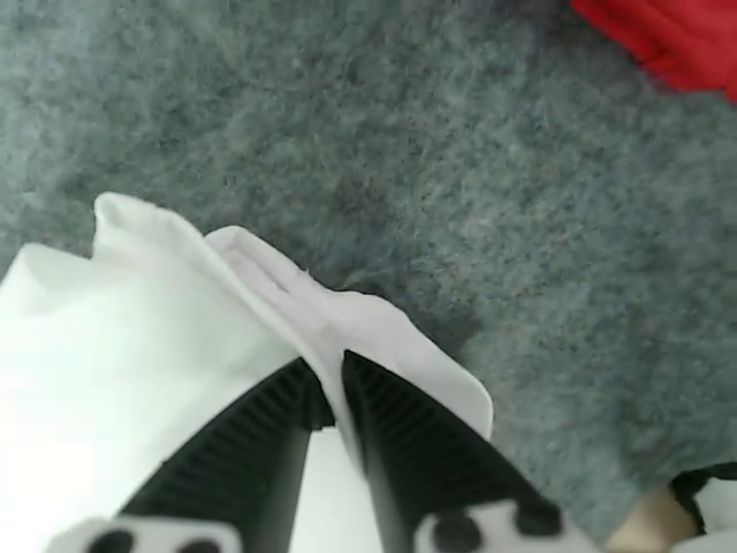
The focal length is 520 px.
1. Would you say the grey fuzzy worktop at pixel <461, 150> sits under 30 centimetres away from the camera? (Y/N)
Y
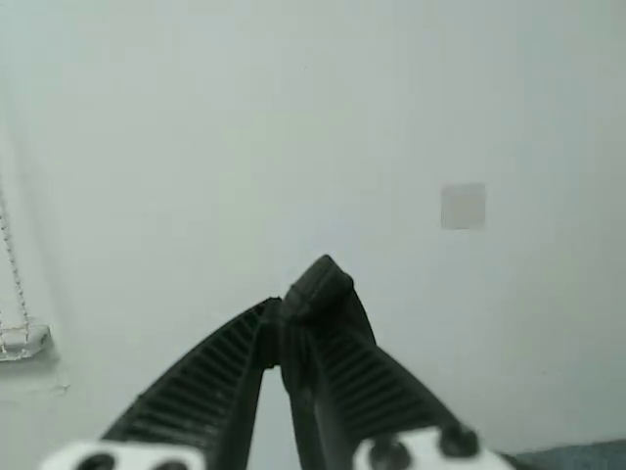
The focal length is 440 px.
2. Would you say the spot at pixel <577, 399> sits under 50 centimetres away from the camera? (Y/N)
N
